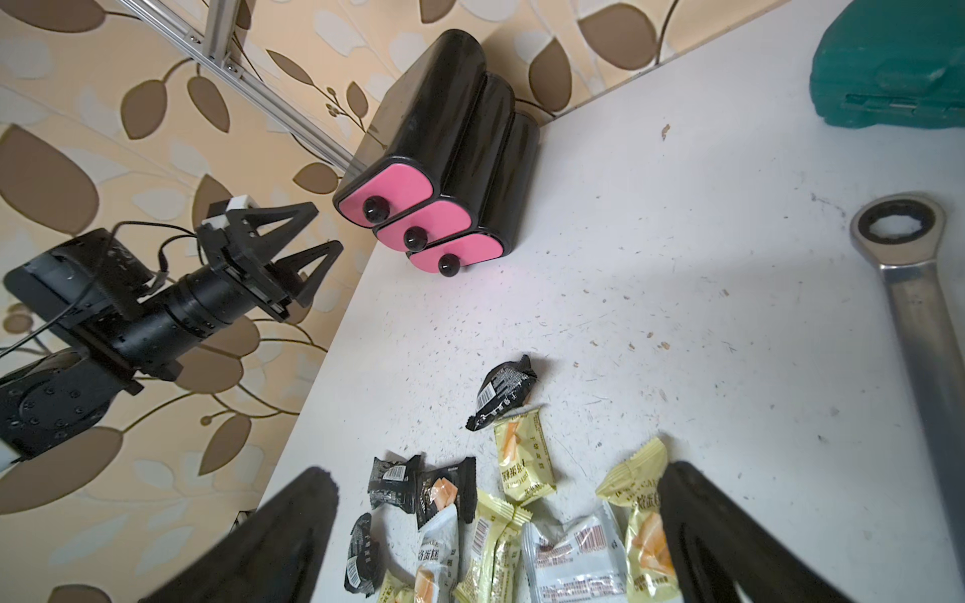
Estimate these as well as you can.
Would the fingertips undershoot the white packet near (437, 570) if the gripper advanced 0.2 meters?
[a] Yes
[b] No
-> [b] No
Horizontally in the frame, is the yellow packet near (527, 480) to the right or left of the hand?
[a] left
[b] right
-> [b] right
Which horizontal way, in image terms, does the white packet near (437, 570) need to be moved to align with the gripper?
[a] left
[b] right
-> [b] right
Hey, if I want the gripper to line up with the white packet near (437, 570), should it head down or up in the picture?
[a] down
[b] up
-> [a] down
